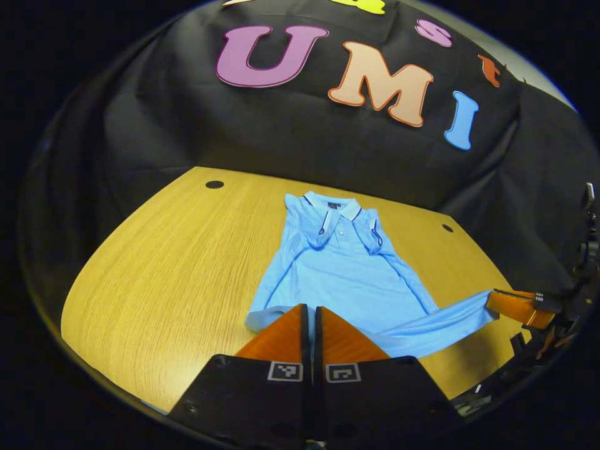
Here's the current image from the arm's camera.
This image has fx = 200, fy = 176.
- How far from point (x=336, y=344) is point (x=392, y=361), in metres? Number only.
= 0.034
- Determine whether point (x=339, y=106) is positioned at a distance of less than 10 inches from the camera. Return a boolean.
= False
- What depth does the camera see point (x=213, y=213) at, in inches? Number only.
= 16.3
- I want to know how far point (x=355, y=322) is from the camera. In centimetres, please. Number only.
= 25.1
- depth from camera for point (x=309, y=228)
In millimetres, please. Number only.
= 406
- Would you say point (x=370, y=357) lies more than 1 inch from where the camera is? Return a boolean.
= True
